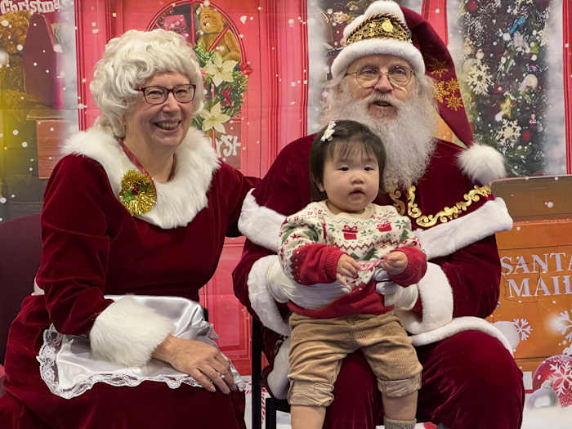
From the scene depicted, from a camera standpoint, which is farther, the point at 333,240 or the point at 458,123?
the point at 458,123

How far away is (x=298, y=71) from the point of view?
353 cm

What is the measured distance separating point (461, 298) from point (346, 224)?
547 millimetres

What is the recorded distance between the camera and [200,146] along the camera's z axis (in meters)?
2.66

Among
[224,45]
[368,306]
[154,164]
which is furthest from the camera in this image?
[224,45]

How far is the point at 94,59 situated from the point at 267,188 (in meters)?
1.38

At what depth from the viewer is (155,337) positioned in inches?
86.8

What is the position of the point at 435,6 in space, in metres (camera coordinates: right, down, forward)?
(0.77, -1.08, 3.58)

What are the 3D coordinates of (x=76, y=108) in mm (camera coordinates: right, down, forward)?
(-1040, -527, 3438)

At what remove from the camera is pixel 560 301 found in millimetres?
3697

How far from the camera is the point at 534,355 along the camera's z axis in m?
3.69

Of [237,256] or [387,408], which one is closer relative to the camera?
[387,408]

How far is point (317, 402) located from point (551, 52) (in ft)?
8.17

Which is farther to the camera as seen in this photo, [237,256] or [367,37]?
[237,256]

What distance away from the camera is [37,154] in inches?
135

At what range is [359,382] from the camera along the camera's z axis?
2109mm

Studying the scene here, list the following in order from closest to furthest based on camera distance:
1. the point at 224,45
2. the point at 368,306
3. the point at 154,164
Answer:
the point at 368,306 → the point at 154,164 → the point at 224,45

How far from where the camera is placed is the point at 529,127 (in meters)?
3.65

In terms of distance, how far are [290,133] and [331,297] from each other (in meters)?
1.61

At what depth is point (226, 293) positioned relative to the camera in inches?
141

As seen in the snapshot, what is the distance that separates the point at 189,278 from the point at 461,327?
37.8 inches

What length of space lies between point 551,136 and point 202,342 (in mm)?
2312

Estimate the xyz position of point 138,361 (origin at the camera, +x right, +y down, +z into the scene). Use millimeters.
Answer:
(-466, 465, 2189)
